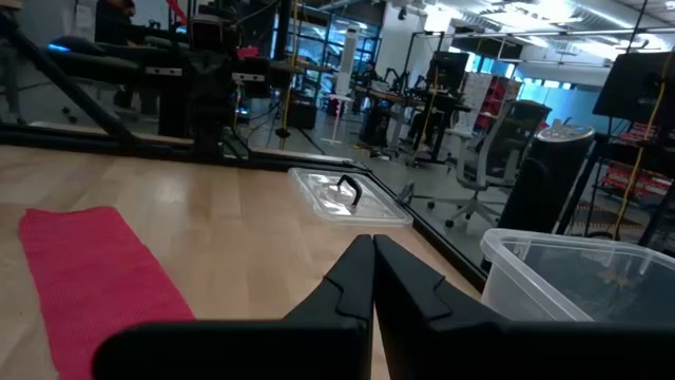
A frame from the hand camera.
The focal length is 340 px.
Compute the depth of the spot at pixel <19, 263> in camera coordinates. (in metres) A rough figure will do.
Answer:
0.33
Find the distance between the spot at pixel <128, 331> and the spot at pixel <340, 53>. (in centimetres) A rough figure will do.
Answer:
534
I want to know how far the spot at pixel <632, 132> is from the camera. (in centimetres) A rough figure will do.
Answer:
227
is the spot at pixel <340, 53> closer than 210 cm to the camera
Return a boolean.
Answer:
false
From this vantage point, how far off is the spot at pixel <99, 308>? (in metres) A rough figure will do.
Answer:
0.30
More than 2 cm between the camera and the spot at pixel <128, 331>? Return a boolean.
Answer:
true
